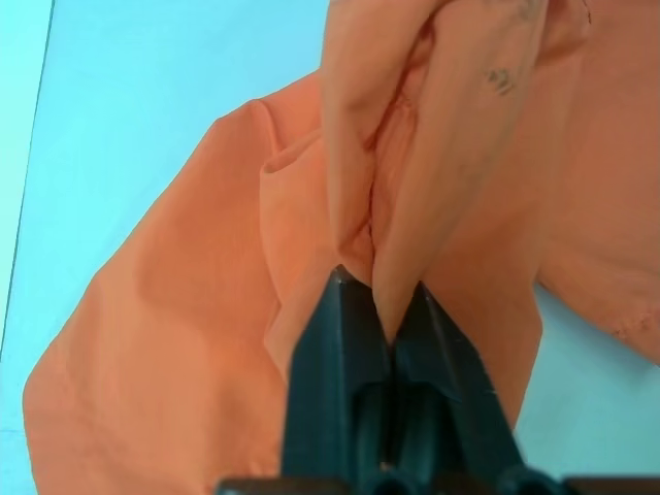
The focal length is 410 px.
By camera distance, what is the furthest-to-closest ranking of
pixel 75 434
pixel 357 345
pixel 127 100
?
pixel 127 100
pixel 75 434
pixel 357 345

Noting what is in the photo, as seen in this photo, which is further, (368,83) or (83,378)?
(83,378)

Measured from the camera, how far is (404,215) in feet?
0.215

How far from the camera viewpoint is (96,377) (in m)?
0.128

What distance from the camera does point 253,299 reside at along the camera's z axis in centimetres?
12.1

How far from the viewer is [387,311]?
0.225 feet

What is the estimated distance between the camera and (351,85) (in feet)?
0.218

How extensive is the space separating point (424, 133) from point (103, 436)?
0.430 feet

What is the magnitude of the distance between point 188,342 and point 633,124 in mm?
180

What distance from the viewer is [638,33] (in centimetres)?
15.6

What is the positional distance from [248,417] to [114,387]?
0.047m

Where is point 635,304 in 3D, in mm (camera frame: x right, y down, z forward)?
(106, 20, 138)

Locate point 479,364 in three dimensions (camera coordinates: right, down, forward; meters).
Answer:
(0.024, 0.019, 0.064)

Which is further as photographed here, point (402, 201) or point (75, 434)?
point (75, 434)

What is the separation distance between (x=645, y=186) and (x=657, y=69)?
48mm

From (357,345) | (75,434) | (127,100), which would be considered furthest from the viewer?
(127,100)

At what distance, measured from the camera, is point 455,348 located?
0.216 feet

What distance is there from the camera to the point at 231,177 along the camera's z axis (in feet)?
0.472

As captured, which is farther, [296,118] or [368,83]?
[296,118]

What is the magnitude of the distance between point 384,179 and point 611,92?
14.0cm

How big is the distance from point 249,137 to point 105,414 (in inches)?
4.09

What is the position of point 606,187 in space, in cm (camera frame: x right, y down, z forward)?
(10.4, -2.2, 15.0)

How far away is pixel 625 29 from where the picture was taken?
156 mm
